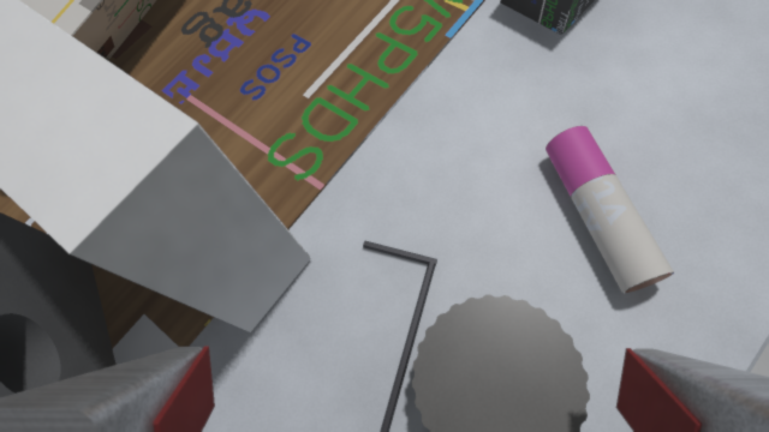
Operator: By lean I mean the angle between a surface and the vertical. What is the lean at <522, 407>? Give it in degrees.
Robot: 90°.
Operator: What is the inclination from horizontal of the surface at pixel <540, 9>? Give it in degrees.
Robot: 90°.
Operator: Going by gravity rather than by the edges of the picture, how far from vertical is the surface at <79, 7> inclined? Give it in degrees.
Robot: 59°.
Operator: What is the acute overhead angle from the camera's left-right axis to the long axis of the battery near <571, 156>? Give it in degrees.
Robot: 73°.
